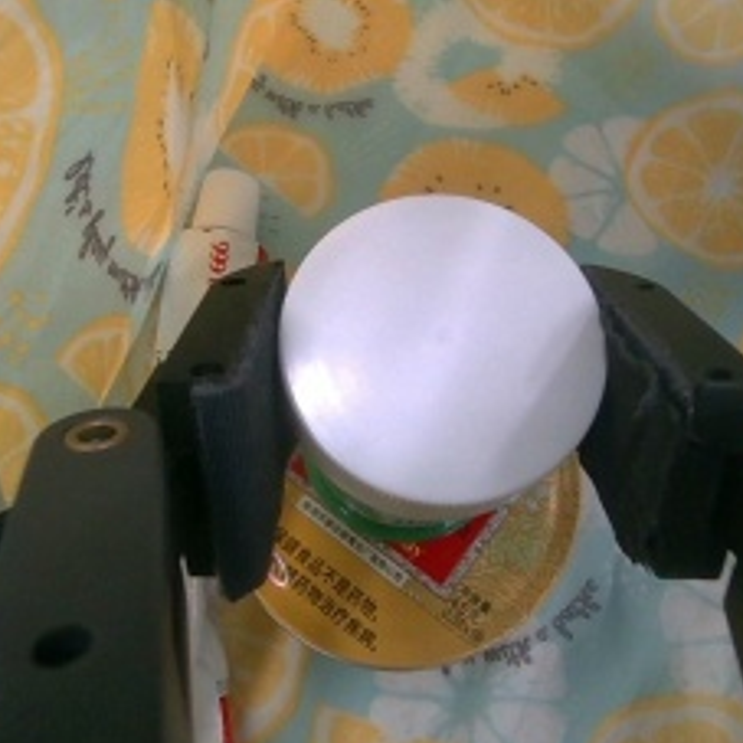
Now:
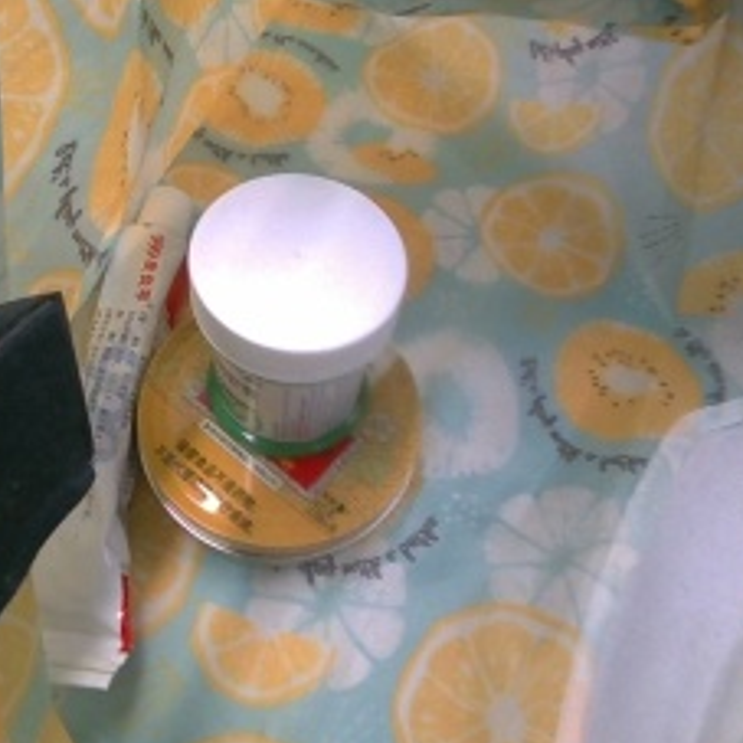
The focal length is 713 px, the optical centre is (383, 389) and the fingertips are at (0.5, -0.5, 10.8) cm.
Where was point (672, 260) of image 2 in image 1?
out of view
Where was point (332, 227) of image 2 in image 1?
[475, 277]
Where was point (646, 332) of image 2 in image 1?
out of view
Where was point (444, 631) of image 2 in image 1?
[616, 729]
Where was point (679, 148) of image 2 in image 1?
out of view
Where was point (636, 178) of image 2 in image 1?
out of view
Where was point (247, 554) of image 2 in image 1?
[370, 667]
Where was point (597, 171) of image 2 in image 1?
out of view
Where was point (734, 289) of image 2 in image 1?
out of view
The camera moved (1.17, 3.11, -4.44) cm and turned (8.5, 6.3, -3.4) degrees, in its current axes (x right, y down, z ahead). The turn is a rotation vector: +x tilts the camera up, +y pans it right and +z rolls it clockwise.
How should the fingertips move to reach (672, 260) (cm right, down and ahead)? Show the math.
Same point in image 1: out of view, so can't triangulate
Depth by eye ≈ 22.9 cm
Right of the camera = (x - centre x) * depth / focal length = (672 - 383) * 22.9 / 713 = 9.3 cm
Down from the camera = (y - centre y) * depth / focal length = (260 - 389) * 22.9 / 713 = -4.1 cm
Offset = (right, down, depth) - fingertips = (9.3, -4.1, 22.9) - (0.5, -0.5, 10.8) = (8.8, -3.6, 12.1) cm
Is that point where the fingertips would close? no
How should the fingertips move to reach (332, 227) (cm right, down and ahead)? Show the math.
Same point in image 1: (475, 277)
Lens distortion: small
Without the rotation = (475, 277) rotated by (-8.5, -6.3, 3.4) degrees = (399, 387)
Shift in y = 387 - 227 = 160 px
Pixels from centre = 387 - 389 = -2 px
Depth = (focal length * move down - pixels from centre * move ahead) / shift = (713 * 3.11 - (-2) * (-4.44)) / 160 = (2217.43 - 8.88) / 160 = 2208.55 / 160 = 13.8 cm
Right of the camera = (x - centre x) * depth / focal length = (332 - 383) * 13.8 / 713 = -1.0 cm
Down from the camera = (y - centre y) * depth / focal length = (227 - 389) * 13.8 / 713 = -3.1 cm
Offset = (right, down, depth) - fingertips = (-1.0, -3.1, 13.8) - (0.5, -0.5, 10.8) = (-1.5, -2.6, 3.0) cm
Is that point where the fingertips would close? no
